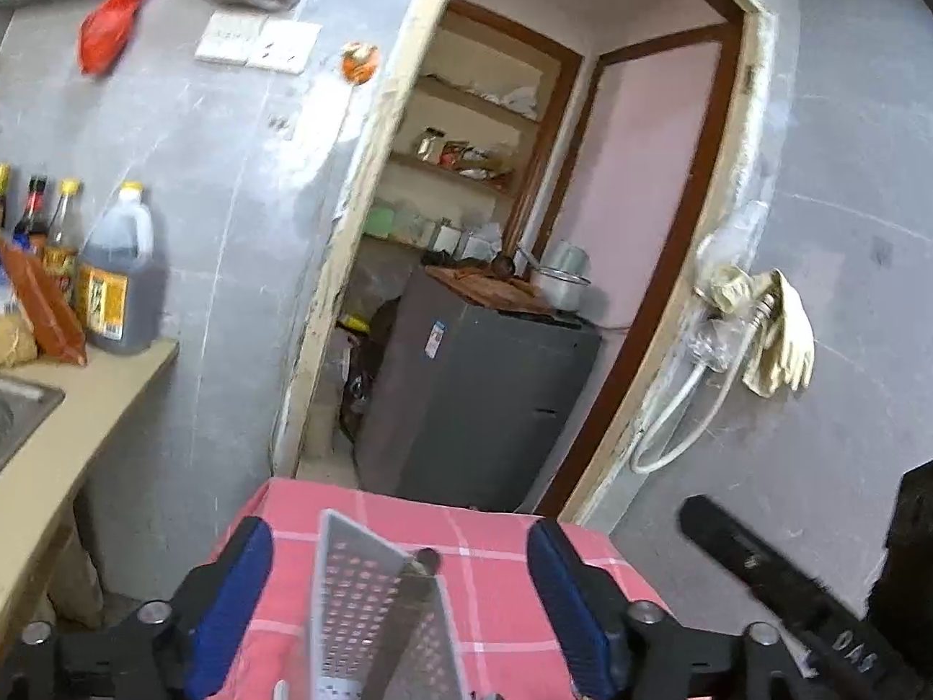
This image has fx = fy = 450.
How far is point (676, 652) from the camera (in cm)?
6.4
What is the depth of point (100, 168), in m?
0.51
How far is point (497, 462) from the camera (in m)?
1.37
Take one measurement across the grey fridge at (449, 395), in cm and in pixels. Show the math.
Real size: about 65.9 cm
Opposite edges: (378, 373), (560, 431)
Size in the image = sqrt((560 - 378)^2 + (431 - 373)^2) = 191 px
